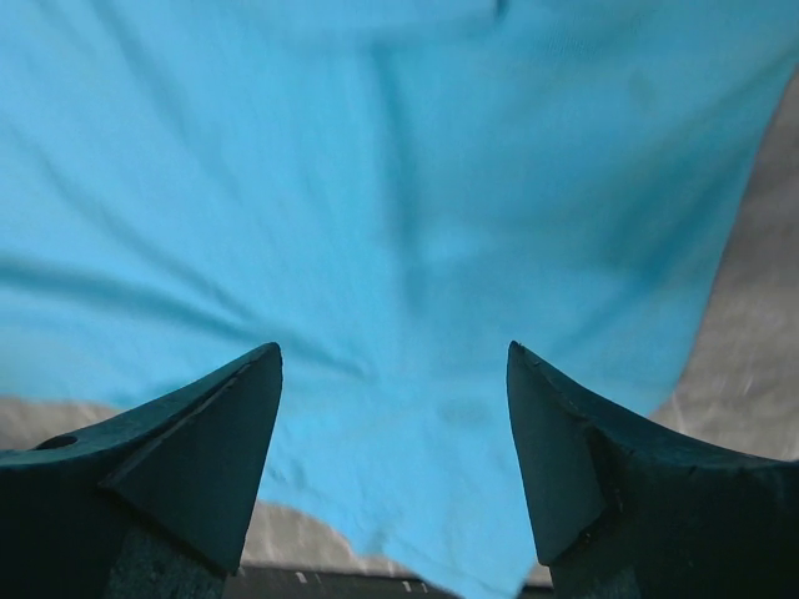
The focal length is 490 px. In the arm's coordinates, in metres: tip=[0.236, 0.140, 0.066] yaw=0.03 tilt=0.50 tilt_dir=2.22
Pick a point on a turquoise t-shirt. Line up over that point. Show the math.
Turquoise t-shirt: pixel (400, 225)
Going straight down, the gripper lands at: (442, 280)
Gap right in the image ≈ -0.017 m
Gap up in the image ≈ 0.022 m
Image right, in the arm's axes = (cos(yaw), sin(yaw)) = (cos(0.03), sin(0.03)) = (1.000, 0.030)
Image up, in the arm's axes = (-sin(yaw), cos(yaw)) = (-0.030, 1.000)
Move = gap right * image right + gap up * image up = -0.017 * (1.000, 0.030) + 0.022 * (-0.030, 1.000) = (-0.018, 0.021) m
Target = tip + move = (0.236, 0.140) + (-0.018, 0.021) = (0.218, 0.161) m
Distance to move = sqrt((-0.018)^2 + 0.021^2) = 0.028 m
Lined up to begin with (within 0.02 m)? 0.028 >= 0.02, so no
